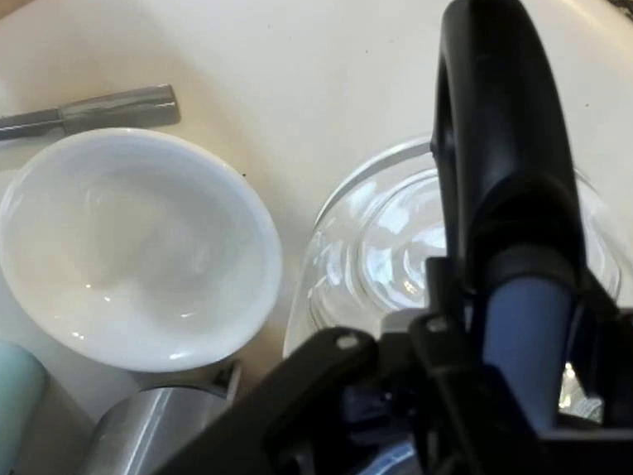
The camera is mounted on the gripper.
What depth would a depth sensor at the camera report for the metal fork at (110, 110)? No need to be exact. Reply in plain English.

The range from the camera to the metal fork at (110, 110) is 317 mm.

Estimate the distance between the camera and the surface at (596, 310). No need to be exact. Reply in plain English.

The camera is separated from the surface at (596, 310) by 130 mm.

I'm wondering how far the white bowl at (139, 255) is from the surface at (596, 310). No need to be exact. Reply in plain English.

The distance from the surface at (596, 310) to the white bowl at (139, 255) is 275 mm.

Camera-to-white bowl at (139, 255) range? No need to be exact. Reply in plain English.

The depth of the white bowl at (139, 255) is 354 mm.

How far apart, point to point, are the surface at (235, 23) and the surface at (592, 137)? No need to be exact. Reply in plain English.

The actual distance between the surface at (235, 23) and the surface at (592, 137) is close to 195 mm.

